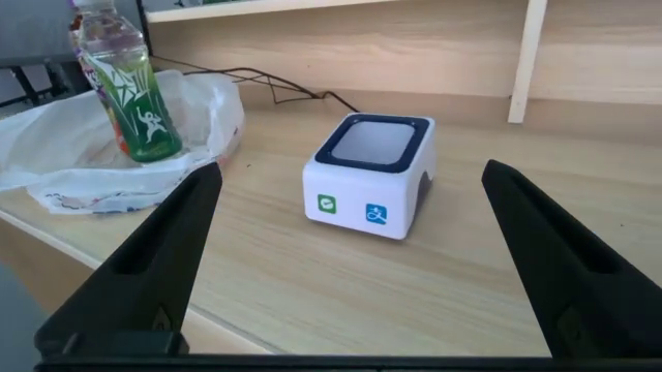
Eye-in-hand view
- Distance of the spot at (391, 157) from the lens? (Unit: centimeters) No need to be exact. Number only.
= 29
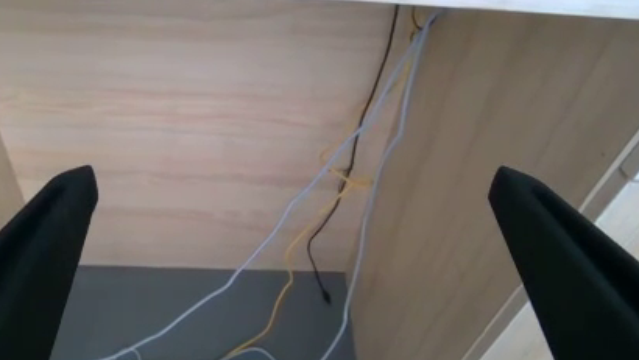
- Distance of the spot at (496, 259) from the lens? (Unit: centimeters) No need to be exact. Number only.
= 65
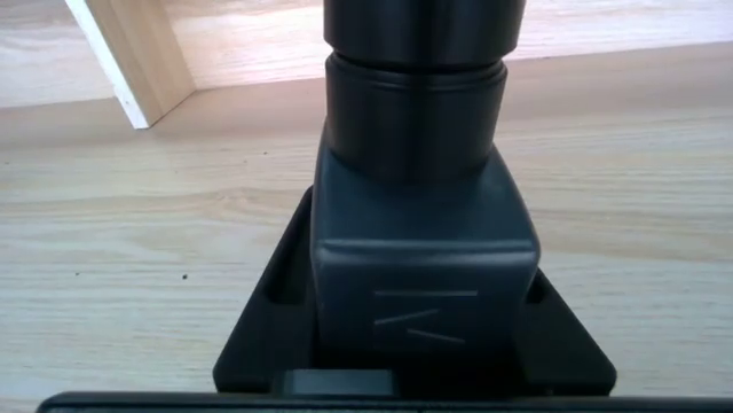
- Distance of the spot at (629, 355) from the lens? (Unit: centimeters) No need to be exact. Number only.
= 14
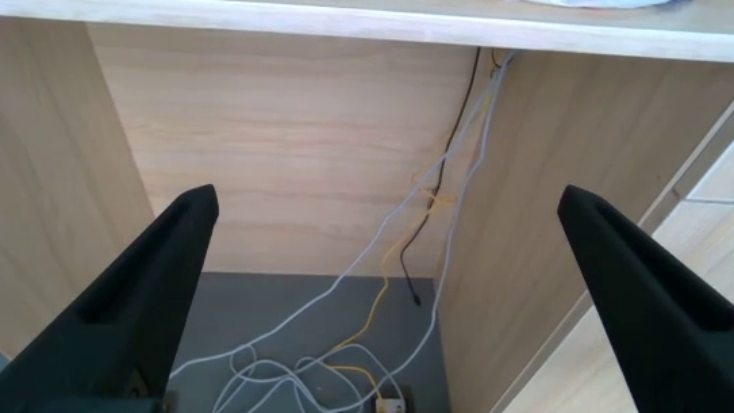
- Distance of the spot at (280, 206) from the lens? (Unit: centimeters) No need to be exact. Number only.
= 113
